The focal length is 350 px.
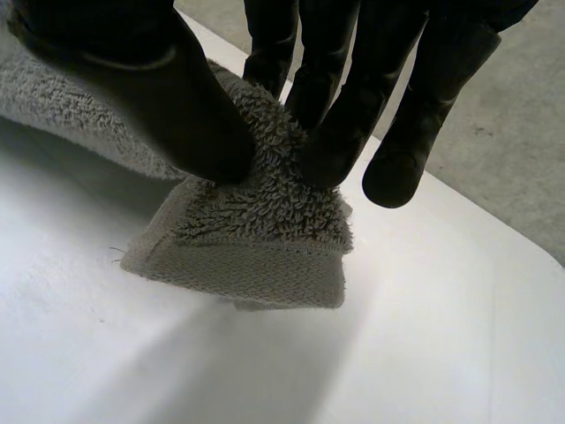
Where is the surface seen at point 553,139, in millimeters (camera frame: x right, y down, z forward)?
(428, -109, 539)

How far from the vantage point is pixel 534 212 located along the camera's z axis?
582 millimetres

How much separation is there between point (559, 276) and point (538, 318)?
19.4 centimetres

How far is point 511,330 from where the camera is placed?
341 millimetres

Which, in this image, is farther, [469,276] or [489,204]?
[489,204]

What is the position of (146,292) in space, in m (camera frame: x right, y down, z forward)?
(-0.077, 0.048, 0.201)

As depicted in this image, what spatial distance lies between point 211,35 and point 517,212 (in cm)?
69.7

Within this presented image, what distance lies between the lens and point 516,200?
0.590m

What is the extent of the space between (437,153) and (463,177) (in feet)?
0.210

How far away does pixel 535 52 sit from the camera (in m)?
0.517

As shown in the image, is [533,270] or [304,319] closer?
[304,319]

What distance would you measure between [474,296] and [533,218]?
328 mm

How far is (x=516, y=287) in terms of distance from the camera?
1.405 ft

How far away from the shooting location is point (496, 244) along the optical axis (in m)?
0.511

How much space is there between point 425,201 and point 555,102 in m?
0.248

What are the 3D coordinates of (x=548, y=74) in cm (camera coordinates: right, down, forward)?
(40.4, -20.2, 51.7)

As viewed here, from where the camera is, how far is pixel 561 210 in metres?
0.562

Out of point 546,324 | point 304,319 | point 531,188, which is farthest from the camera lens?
point 531,188

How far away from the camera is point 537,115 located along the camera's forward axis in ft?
1.768

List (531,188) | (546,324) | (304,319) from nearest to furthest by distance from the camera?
(304,319)
(546,324)
(531,188)

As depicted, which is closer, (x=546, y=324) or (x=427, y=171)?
(x=546, y=324)

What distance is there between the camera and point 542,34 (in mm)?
507

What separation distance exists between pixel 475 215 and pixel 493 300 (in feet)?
0.770
